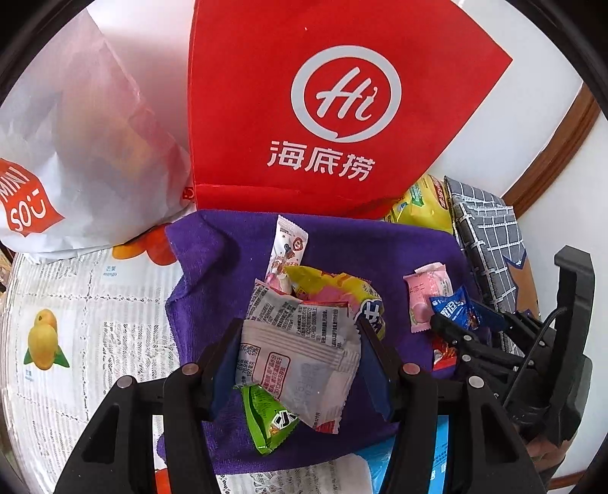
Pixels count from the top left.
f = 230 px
From the lens, the surface at (154,219) is about 19.8 centimeters away.
The depth of the surface at (311,206) is 23.3 centimeters.
From the lens, the surface at (186,346) is about 14.1 centimeters away.
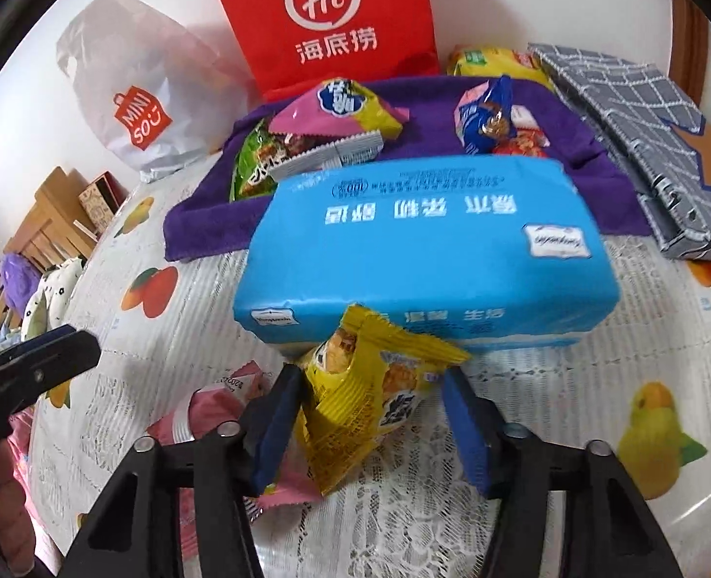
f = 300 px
From the lens, the surface at (161,405) is about 16.0 centimeters away.
The depth of the surface at (349,275) is 10.7 centimeters.
From the lens, the surface at (276,440) is about 8.0 centimeters away.
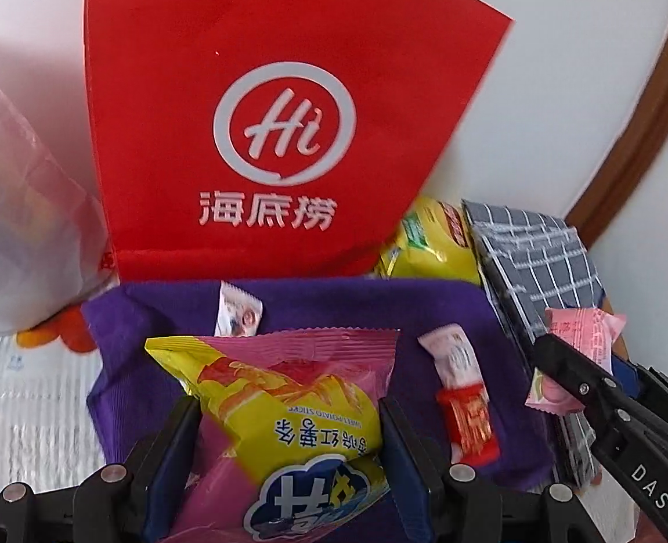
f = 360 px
From the lens, the surface at (104,53) is about 12.3 centimeters away.
The depth of the surface at (520,443) is 26.0 centimeters.
From the lens, the surface at (8,410) is about 15.8 centimeters away.
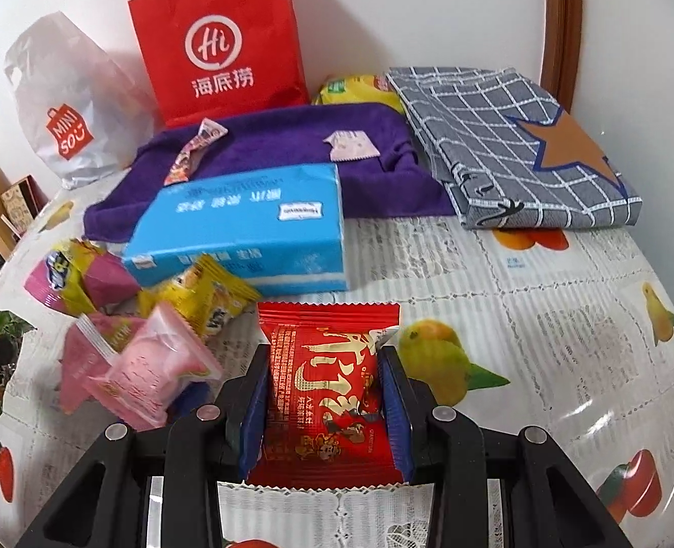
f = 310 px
From the lens, the surface at (230,251) is about 18.0 centimeters away.
The depth of the surface at (387,153) is 29.5 centimeters.
From the lens, the surface at (487,324) is about 19.2 centimeters away.
